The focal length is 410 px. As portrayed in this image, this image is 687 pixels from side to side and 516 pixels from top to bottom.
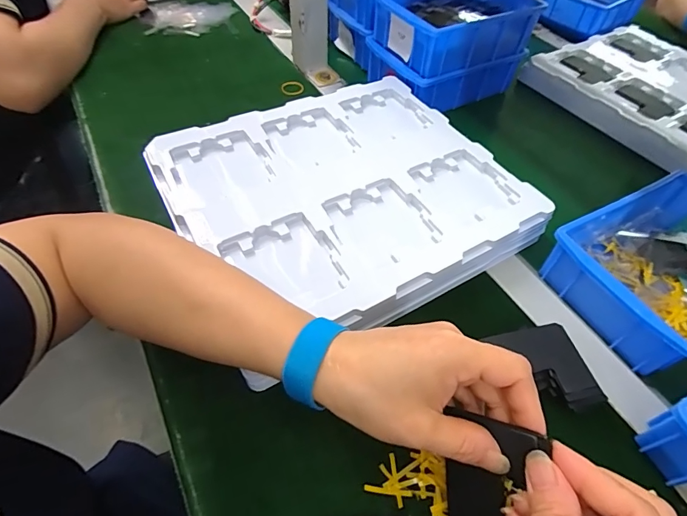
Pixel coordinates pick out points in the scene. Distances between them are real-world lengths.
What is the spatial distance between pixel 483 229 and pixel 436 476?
208mm

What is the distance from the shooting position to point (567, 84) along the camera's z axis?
56.9 cm

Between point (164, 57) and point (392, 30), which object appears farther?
point (164, 57)

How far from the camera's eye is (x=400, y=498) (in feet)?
0.91

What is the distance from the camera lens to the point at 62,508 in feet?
0.90

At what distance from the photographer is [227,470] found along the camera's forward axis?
0.28 meters

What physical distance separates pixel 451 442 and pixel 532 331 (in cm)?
15.4

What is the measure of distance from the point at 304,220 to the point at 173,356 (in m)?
0.15

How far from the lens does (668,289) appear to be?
377 millimetres

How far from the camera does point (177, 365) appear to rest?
1.070 ft

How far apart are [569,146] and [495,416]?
1.610ft

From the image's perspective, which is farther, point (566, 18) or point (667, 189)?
point (566, 18)

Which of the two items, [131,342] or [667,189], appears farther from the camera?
[131,342]

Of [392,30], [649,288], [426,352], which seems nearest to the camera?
[426,352]

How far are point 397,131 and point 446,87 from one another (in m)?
0.12

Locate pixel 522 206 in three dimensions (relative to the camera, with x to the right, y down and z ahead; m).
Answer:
(0.176, -0.051, 0.391)

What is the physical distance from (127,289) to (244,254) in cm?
10.7

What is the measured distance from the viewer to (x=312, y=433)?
0.30 m

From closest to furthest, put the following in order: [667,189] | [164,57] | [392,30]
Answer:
[667,189] → [392,30] → [164,57]

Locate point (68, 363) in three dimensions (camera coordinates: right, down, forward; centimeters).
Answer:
(-66.3, 25.2, 102.2)

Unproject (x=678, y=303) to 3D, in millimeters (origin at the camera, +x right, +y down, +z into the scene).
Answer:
(309, 42, 368)

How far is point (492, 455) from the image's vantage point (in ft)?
0.73

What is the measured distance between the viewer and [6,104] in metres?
0.51
